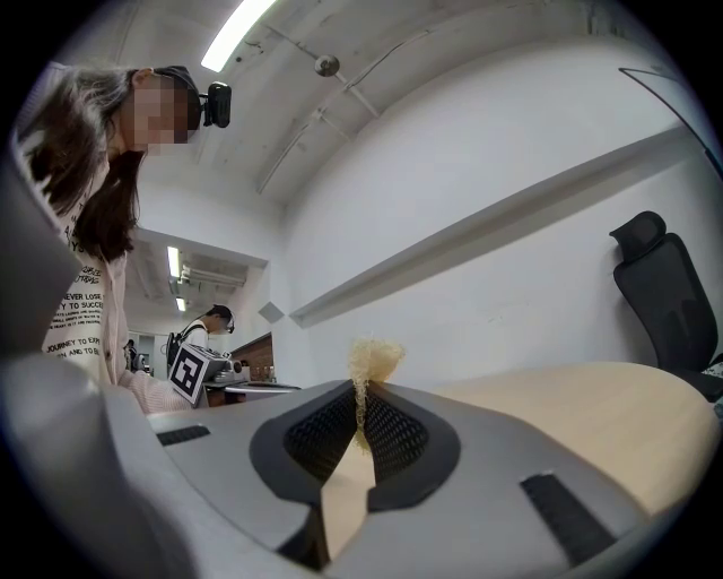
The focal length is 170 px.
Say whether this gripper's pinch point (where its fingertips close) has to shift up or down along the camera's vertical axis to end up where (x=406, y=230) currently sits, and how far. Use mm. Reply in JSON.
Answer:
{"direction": "up", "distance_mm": 378}

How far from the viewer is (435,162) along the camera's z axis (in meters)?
0.810

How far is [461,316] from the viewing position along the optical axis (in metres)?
0.772

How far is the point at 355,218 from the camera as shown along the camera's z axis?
1.132 m

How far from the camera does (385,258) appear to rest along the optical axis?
0.928 meters

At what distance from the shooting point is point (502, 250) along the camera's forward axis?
26.93 inches

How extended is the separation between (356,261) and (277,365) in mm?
1275

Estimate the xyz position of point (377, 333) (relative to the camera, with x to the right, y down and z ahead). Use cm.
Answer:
(9.0, 26.6, 105.4)

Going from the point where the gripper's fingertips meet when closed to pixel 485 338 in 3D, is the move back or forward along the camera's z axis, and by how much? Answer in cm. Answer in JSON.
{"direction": "forward", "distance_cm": 57.8}

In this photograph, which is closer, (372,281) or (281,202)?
(372,281)

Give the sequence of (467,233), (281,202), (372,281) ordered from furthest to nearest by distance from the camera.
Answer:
(281,202) > (372,281) > (467,233)

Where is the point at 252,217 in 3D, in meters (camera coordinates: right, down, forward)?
(-1.252, -0.824, 1.645)

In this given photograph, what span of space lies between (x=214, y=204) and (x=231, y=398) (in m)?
2.111

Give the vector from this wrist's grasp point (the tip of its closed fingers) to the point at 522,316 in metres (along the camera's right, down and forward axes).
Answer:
(0.715, 0.060, 0.491)

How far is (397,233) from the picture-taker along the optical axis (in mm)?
906

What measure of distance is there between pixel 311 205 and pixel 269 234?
605 mm

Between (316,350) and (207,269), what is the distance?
10.346 feet

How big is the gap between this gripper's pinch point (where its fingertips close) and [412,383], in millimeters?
918

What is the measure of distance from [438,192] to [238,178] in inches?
90.53

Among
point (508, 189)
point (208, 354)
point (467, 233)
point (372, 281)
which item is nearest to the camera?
point (208, 354)

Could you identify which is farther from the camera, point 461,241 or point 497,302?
point 461,241

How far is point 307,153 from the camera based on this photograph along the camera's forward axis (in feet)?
4.863

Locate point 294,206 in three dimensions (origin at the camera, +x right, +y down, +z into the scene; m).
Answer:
(-0.829, -1.010, 1.845)

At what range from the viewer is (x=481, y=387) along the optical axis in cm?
64.0

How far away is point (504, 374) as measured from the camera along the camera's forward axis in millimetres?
595

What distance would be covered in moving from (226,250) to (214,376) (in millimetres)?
1694
